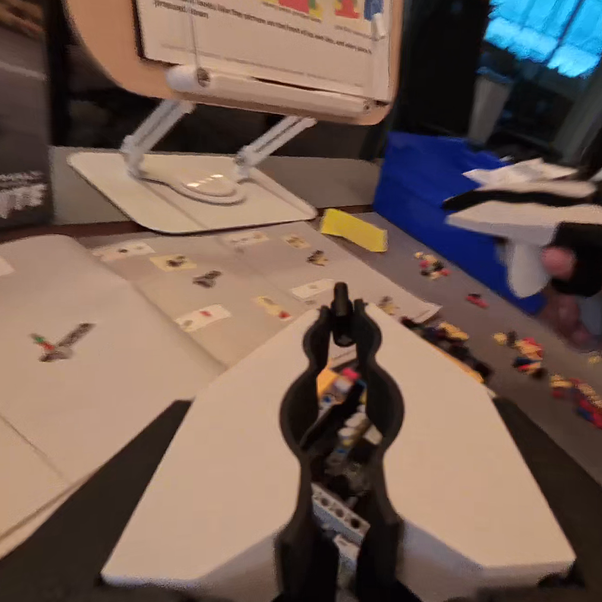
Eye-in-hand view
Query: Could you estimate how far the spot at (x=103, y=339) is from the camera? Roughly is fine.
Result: around 0.29 metres
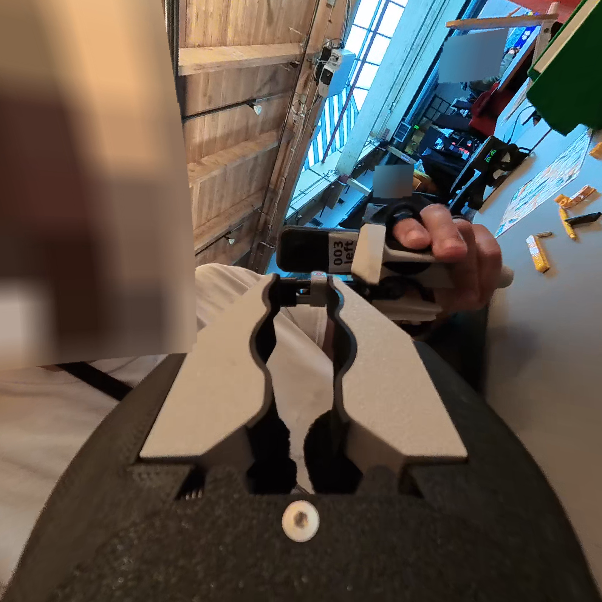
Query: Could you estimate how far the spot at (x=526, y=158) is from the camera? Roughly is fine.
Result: around 0.60 metres
